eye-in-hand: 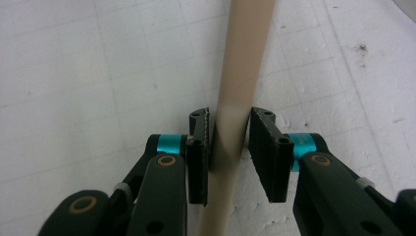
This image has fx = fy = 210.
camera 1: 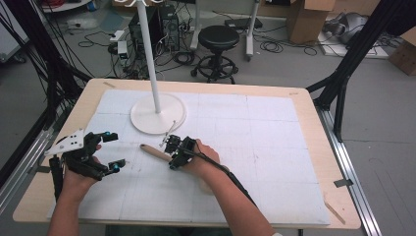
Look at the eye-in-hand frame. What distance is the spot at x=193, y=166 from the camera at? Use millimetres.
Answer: 69 millimeters
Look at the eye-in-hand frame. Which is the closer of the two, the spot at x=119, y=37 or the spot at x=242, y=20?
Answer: The spot at x=242, y=20
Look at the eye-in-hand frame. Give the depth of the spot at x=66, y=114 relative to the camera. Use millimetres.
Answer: 113 millimeters
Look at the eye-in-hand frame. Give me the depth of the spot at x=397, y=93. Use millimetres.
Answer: 111 millimeters
